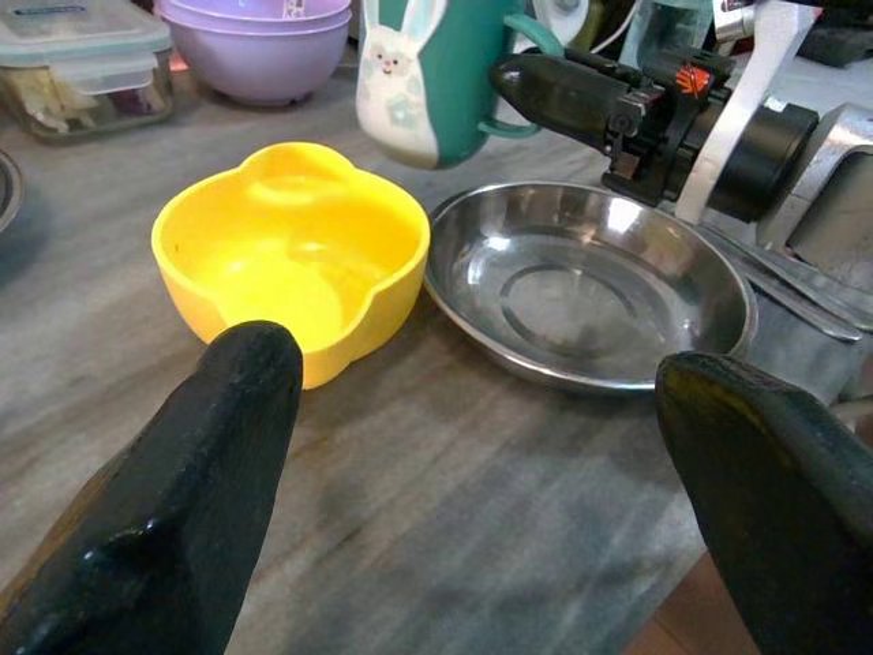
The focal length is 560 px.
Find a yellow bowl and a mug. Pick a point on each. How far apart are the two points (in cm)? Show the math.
Yellow bowl: pixel (298, 239), depth ≈ 27.4 cm
Mug: pixel (426, 101), depth ≈ 27.2 cm
Offset across the image ≈ 9.2 cm
Depth offset = 27.4 - 27.2 = 0.2 cm
Straight-line distance = √(offset across the image² + depth offset²) = √(9.2² + 0.2²) = 9.2 cm
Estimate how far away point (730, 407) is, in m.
0.08
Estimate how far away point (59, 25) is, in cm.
36.0
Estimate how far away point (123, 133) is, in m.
0.39
